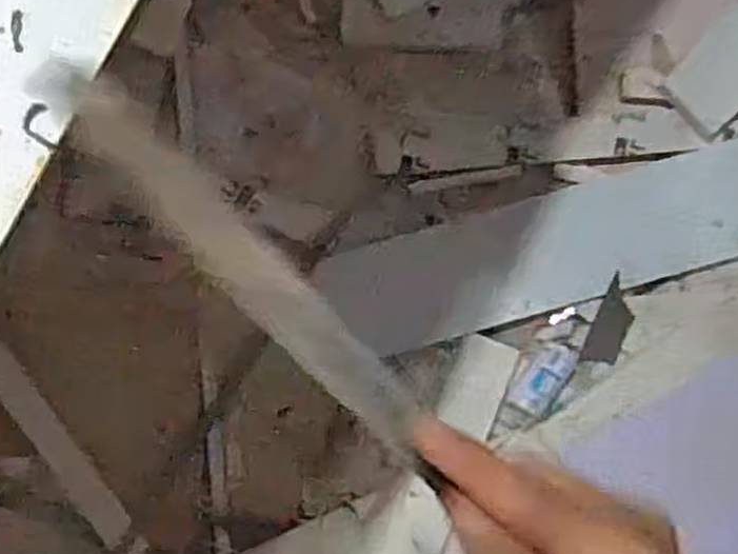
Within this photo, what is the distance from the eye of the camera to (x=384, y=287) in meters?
1.130

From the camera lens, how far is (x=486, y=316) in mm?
1154

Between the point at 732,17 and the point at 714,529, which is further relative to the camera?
the point at 714,529

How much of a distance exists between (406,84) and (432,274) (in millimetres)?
246

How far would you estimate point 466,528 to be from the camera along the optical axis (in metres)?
0.304

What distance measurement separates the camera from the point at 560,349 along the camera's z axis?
1.175 meters

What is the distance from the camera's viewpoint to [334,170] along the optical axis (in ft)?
3.637

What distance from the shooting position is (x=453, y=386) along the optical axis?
1.152m

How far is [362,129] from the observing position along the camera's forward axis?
1.119 m

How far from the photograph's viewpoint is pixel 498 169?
3.774 feet

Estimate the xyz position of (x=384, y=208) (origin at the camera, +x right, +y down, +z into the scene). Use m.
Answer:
(0.016, -0.088, 1.117)

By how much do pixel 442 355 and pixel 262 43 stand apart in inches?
18.74

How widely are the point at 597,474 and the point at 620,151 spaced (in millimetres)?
720

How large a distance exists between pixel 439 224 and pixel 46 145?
86.6 cm

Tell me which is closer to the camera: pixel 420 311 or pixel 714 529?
pixel 420 311

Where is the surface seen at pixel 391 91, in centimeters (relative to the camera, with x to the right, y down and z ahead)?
(2.2, -23.5, 111.0)

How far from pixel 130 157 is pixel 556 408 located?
37.14 inches

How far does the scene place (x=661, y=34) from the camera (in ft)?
3.945

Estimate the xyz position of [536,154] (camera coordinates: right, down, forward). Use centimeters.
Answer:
(21.4, -15.7, 116.6)

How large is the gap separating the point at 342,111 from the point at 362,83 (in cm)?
4.1
